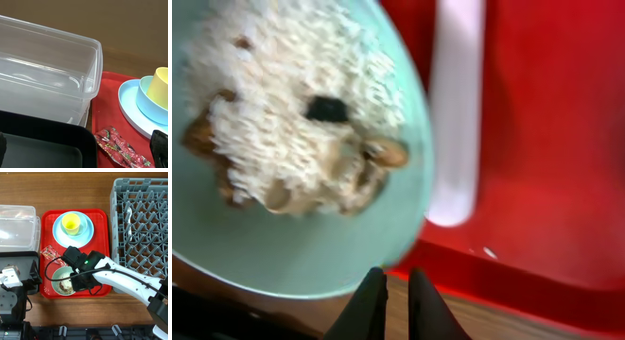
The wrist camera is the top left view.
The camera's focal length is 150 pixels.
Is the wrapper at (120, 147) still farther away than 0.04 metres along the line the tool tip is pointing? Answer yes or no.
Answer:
yes
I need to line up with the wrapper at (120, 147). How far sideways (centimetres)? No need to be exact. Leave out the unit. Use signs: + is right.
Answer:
7
